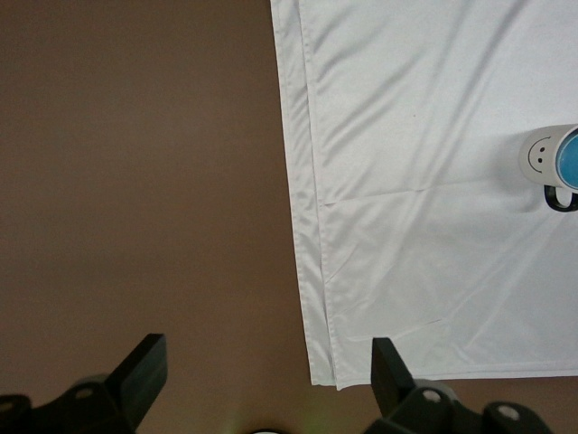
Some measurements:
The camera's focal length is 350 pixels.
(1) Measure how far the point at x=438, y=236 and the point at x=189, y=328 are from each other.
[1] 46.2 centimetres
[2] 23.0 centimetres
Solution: 1
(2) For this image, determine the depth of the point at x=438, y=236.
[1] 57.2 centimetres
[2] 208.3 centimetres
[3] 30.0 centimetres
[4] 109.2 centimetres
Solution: 1
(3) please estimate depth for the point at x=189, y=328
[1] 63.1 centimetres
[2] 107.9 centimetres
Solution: 1
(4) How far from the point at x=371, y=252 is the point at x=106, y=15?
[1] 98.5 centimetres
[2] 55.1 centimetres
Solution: 2
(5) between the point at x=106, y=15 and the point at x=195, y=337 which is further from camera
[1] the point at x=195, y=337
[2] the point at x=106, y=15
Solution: 1
